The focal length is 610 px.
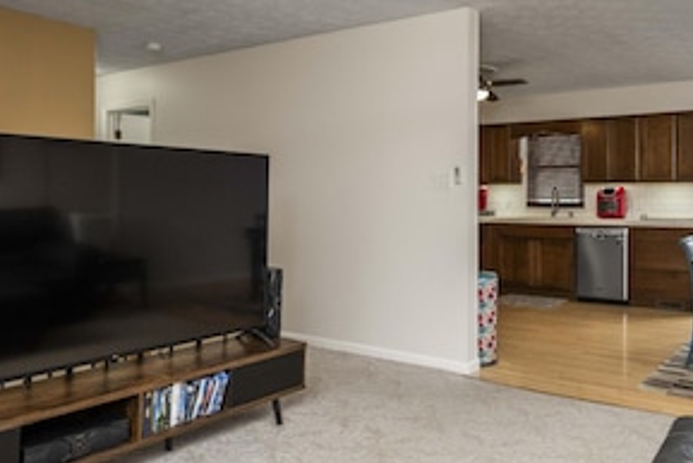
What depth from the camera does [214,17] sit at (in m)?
4.44

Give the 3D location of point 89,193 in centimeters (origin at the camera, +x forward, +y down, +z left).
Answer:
(275, -17, 100)

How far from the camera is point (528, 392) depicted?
3587mm

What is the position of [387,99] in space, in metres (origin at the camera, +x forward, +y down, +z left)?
(4.34, -0.96, -0.33)

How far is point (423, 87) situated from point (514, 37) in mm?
1010

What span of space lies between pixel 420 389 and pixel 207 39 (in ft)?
10.6

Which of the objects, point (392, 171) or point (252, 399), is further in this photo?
point (392, 171)

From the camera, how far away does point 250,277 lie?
333cm

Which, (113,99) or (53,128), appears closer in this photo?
(53,128)

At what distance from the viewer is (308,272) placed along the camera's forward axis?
4952 mm

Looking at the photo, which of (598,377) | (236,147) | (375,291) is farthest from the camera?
(236,147)

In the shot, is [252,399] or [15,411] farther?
[252,399]

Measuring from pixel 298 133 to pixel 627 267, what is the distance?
3749 mm

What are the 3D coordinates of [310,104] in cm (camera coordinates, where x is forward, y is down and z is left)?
(485, -100, 22)

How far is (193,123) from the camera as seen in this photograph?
5836 mm

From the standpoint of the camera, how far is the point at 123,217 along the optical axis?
9.39ft

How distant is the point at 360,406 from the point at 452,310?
0.95m

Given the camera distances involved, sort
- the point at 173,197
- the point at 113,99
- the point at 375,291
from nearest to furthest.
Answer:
1. the point at 173,197
2. the point at 375,291
3. the point at 113,99

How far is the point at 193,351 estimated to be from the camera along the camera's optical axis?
10.9 feet

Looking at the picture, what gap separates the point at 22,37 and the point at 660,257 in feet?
19.1

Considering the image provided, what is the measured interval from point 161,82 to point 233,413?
3.95 metres

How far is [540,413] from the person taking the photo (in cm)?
321

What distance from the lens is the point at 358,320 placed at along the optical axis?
464 cm
